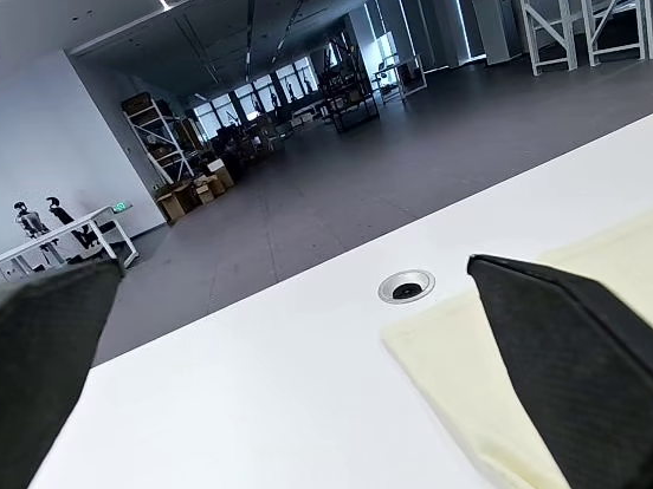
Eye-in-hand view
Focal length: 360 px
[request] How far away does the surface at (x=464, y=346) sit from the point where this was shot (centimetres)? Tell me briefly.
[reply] The depth of the surface at (x=464, y=346) is 29.9 centimetres.
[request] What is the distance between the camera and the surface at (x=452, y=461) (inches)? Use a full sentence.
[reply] From where the picture was taken, the surface at (x=452, y=461) is about 8.8 inches away.
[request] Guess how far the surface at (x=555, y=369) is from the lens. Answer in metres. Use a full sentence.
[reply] The camera sees the surface at (x=555, y=369) at a depth of 0.064 metres.
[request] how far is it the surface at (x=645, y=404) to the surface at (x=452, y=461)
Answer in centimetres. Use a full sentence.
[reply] The actual distance between the surface at (x=645, y=404) and the surface at (x=452, y=461) is close to 21.6 centimetres.
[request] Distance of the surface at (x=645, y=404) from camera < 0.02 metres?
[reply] no
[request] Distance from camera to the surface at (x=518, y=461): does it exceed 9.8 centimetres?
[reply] yes
